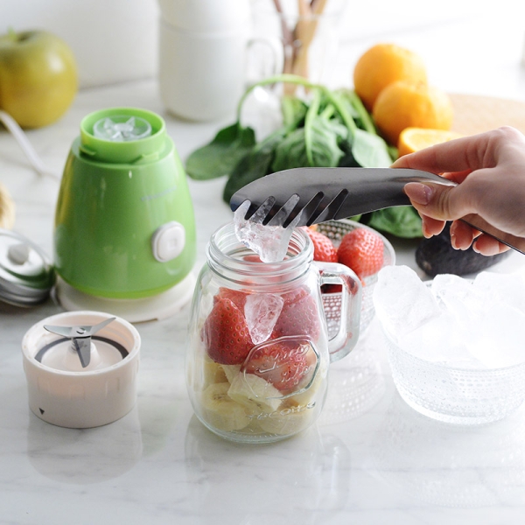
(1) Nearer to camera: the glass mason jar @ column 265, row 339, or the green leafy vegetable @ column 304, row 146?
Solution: The glass mason jar, by the look of it.
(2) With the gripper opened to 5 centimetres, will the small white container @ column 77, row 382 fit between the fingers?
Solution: No
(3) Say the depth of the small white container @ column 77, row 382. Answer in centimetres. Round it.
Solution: The small white container @ column 77, row 382 sits about 70 centimetres away.
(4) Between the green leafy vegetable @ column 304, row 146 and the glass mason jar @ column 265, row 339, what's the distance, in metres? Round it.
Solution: Best guess: 0.31 metres.
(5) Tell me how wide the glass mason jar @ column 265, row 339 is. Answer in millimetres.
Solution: The glass mason jar @ column 265, row 339: about 99 millimetres.
